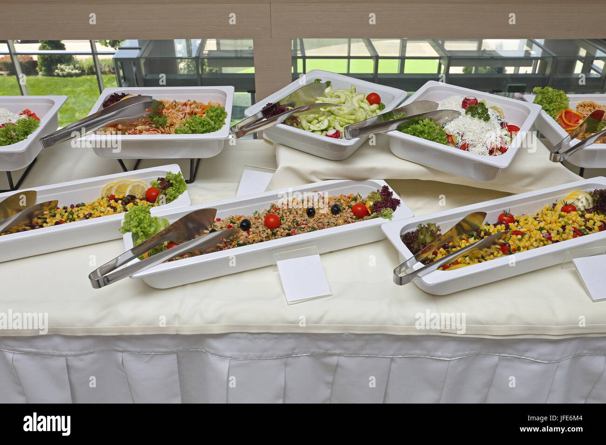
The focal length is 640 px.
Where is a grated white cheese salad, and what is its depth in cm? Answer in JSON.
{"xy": [478, 128], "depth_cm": 127.4}
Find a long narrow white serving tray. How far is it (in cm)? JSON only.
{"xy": [266, 247], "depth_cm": 113.1}
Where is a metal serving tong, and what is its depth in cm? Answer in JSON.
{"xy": [172, 233], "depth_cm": 113.0}
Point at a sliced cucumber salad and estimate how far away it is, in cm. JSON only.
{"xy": [340, 111], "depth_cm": 139.0}
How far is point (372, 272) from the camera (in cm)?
117.1
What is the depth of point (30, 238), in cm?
115.6
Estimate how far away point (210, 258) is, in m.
1.108
